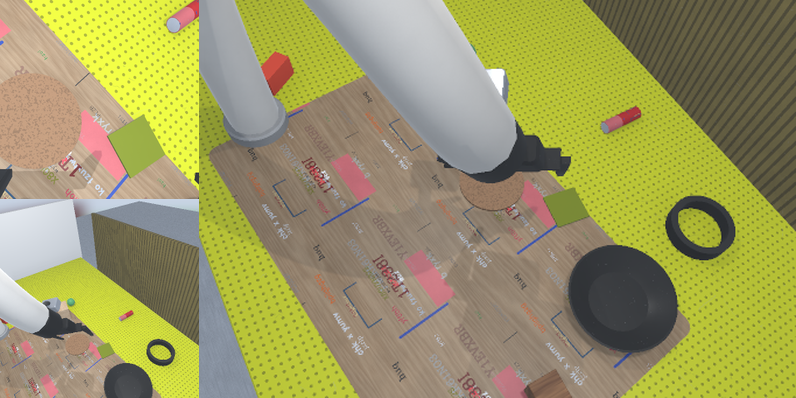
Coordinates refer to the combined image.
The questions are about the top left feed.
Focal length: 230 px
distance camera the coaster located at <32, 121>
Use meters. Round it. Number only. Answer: 0.23
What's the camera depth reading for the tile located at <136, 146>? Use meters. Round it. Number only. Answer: 0.27
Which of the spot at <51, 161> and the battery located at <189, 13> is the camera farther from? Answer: battery located at <189, 13>
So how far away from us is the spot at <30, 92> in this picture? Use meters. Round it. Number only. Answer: 0.24
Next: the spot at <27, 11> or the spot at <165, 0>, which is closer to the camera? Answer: spot at <27, 11>
